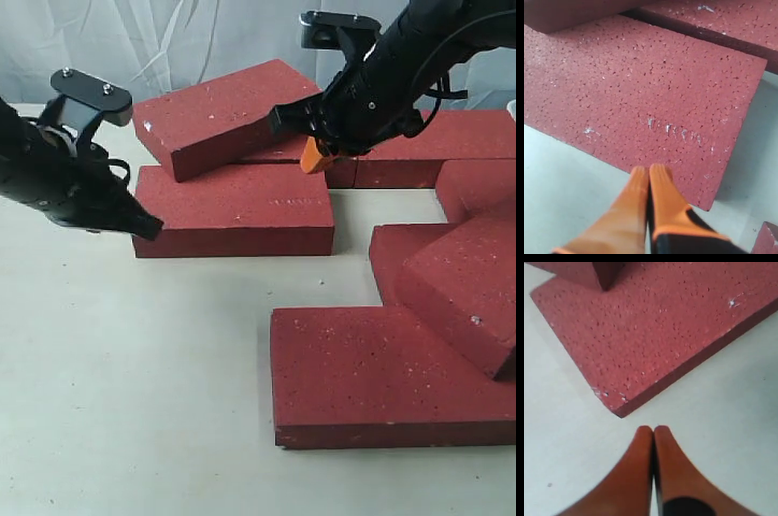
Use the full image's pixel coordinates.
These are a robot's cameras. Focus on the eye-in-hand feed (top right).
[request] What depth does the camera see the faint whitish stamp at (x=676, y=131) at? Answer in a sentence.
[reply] The faint whitish stamp at (x=676, y=131) sits about 7.7 in away.
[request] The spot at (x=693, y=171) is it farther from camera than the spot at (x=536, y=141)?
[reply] no
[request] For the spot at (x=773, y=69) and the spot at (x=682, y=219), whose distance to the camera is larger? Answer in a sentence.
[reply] My answer is the spot at (x=773, y=69).
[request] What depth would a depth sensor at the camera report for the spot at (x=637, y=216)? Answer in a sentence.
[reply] It's roughly 3.1 in from the lens.
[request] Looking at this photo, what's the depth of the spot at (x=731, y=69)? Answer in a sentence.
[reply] The spot at (x=731, y=69) sits about 7.5 in away.
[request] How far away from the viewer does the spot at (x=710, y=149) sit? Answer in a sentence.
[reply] The camera is 7.4 in from the spot at (x=710, y=149).
